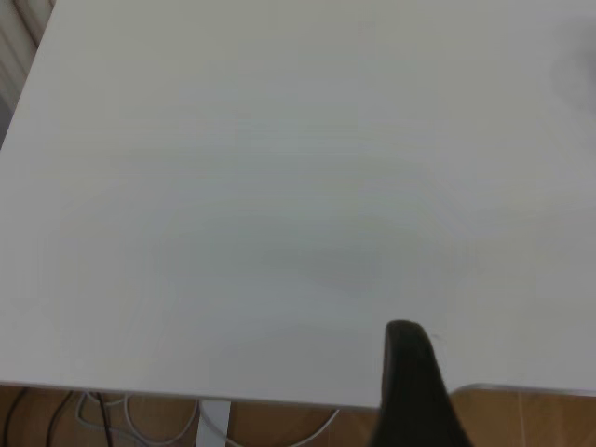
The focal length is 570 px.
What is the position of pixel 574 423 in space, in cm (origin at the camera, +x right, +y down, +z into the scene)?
(66.7, 47.8, 142.5)

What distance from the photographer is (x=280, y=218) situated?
520 millimetres

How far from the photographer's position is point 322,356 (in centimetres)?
46.3

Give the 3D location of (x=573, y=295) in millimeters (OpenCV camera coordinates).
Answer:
(226, 55, 485)

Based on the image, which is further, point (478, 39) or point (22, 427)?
point (22, 427)

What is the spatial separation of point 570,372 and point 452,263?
0.125 metres

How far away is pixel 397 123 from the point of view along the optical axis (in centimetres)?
56.6

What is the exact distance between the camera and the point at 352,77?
0.592m

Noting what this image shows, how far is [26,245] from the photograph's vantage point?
0.509 meters

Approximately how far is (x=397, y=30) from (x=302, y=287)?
1.025 feet

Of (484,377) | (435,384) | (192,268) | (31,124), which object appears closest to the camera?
(435,384)

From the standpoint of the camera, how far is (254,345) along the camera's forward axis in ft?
1.535

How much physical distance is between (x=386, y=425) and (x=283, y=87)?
1.745 ft

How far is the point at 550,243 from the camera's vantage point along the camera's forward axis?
0.507 m

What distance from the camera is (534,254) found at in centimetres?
50.2

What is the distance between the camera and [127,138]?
1.834ft

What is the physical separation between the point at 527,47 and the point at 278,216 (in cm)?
32.7

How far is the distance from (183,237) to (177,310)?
68 mm

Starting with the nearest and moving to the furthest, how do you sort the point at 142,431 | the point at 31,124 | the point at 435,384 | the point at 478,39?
1. the point at 435,384
2. the point at 31,124
3. the point at 478,39
4. the point at 142,431

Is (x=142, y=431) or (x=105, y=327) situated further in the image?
(x=142, y=431)

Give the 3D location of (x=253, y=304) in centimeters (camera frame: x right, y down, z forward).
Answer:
(-4.3, 6.3, 48.3)

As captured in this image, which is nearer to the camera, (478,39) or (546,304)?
(546,304)

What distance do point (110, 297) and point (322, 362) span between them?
0.616ft
